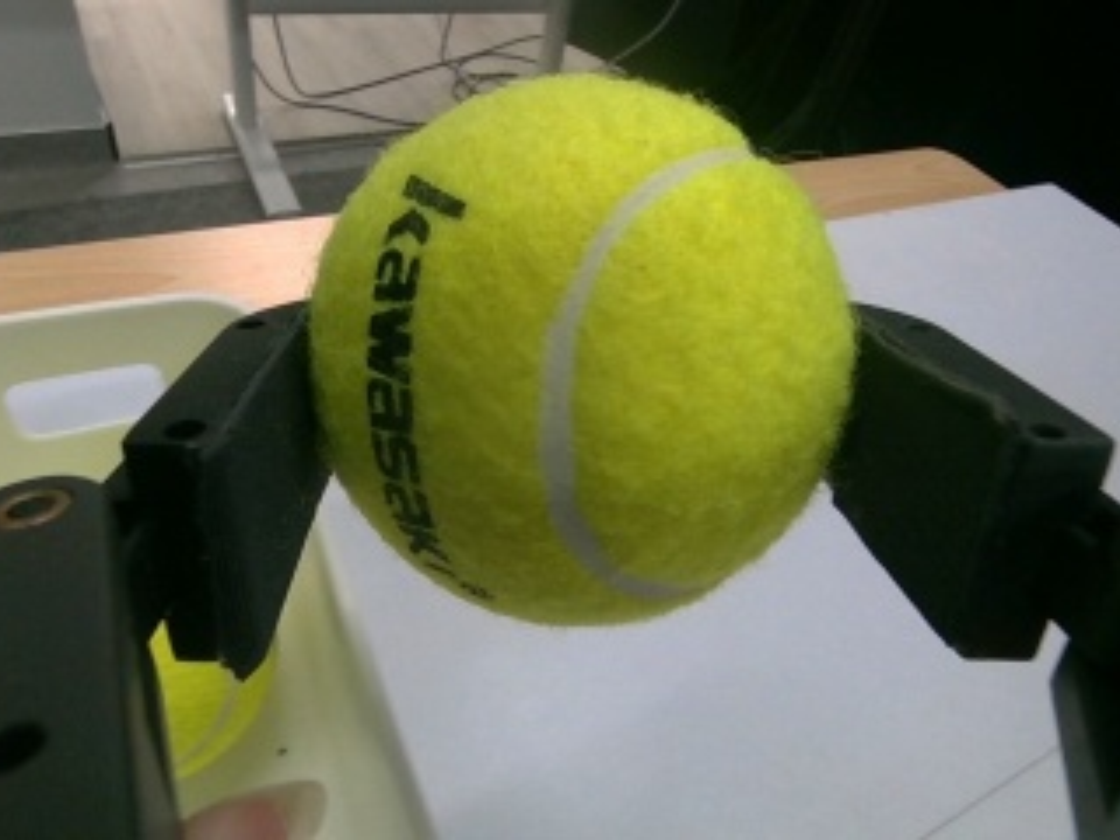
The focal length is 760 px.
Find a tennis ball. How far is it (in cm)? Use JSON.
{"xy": [582, 320], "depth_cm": 6.4}
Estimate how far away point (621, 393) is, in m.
0.07
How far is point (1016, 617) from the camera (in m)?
0.08
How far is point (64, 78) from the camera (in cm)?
149.0
